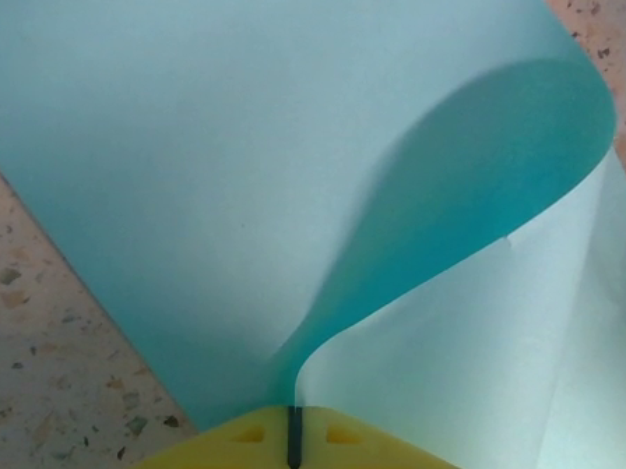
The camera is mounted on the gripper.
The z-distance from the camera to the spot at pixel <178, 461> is 6.9 centimetres.
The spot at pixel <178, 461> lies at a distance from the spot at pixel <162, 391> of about 2.3 centimetres.
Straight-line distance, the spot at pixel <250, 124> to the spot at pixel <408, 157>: 3.0 centimetres.
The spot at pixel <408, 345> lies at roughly 10.4 centimetres from the camera.
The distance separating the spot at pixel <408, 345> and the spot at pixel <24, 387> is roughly 6.7 centimetres.
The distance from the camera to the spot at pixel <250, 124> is 9.1 centimetres.
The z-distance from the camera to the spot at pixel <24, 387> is 8.3 centimetres.
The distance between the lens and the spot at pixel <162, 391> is 9.0 centimetres.
